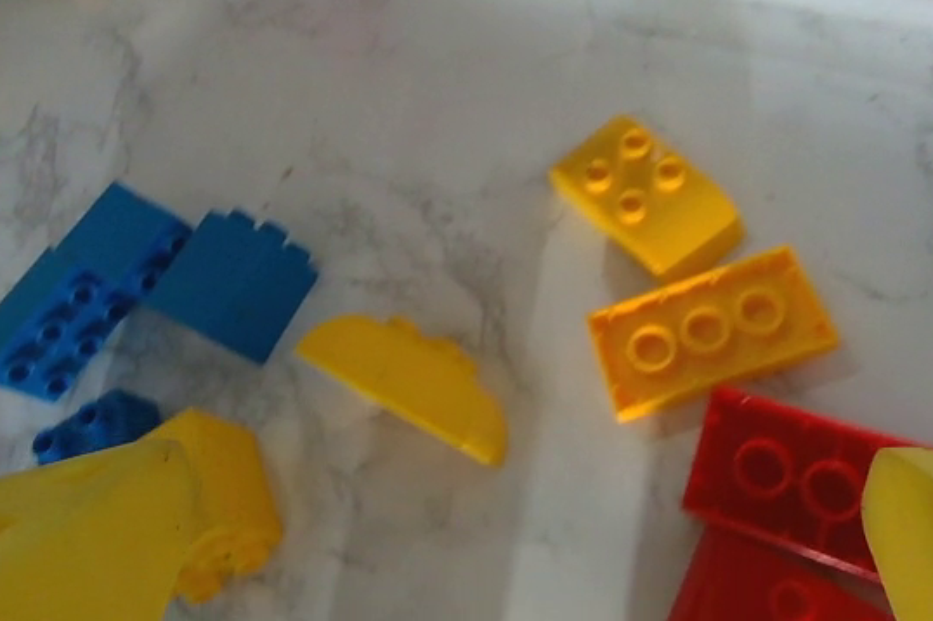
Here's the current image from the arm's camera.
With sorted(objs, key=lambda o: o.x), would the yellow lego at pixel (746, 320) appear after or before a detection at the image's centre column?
after

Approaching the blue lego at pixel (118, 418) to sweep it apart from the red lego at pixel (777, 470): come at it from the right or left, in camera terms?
right

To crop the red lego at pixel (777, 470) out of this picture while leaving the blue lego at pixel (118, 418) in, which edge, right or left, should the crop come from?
right

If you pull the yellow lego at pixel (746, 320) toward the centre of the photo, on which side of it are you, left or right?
left

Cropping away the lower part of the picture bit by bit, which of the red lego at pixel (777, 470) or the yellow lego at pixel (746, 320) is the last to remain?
the yellow lego

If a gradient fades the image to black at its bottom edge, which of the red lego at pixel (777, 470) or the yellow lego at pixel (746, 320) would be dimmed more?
the red lego

